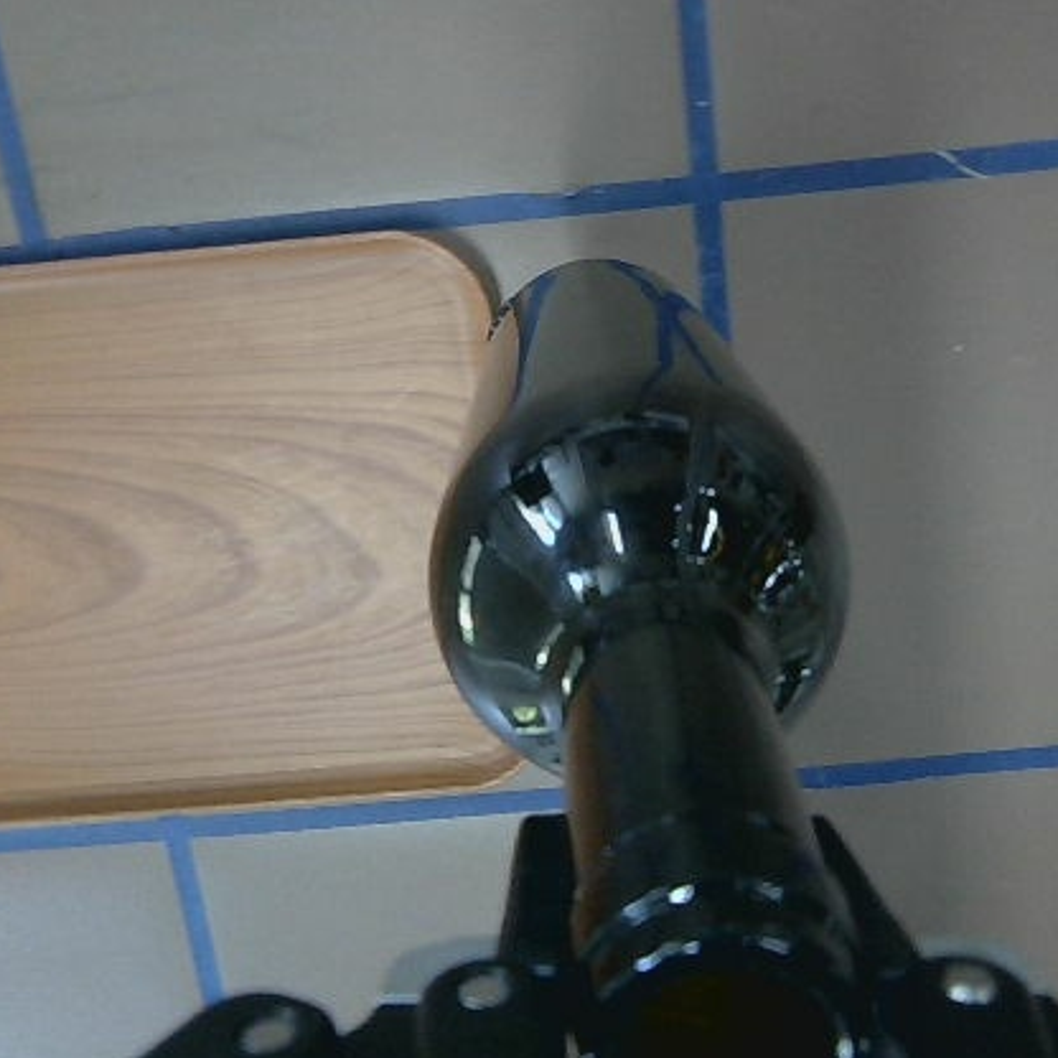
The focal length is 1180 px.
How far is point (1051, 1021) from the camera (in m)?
0.106
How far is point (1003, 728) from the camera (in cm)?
48.6
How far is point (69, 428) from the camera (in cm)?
45.0
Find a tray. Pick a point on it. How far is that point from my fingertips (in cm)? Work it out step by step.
Where the fingertips would meet: at (678, 890), depth ≈ 16.0 cm
Tray: at (103, 512), depth ≈ 45.9 cm
Forward = object depth - fingertip depth = 45.9 - 16.0 = 29.9 cm
Right of the fingertips ≈ -20.1 cm
Down from the fingertips ≈ -4.0 cm
Total distance = √(forward² + right² + down²) = √(29.9² + (-20.1)² + (-4.0)²) = 36.2 cm
